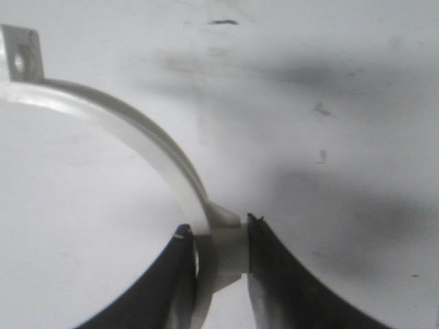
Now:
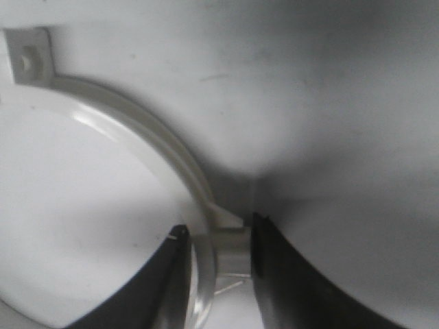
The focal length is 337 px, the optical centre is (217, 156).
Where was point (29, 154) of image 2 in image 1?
out of view
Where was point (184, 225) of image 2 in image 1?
on the gripper
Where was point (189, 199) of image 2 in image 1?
moved
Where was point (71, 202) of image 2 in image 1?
out of view
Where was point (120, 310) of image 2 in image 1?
on the gripper
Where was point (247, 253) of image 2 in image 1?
moved
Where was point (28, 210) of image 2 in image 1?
out of view
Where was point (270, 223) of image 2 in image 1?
on the gripper
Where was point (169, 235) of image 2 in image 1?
on the gripper
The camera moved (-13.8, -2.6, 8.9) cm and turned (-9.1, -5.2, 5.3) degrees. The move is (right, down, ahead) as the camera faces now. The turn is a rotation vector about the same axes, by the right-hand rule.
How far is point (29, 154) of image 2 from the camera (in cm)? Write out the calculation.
In image 1: out of view, so can't triangulate
Depth ≈ 13.2 cm
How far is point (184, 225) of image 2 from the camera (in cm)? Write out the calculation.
In image 1: it moves with the camera, so can't triangulate
Depth ≈ 11.1 cm
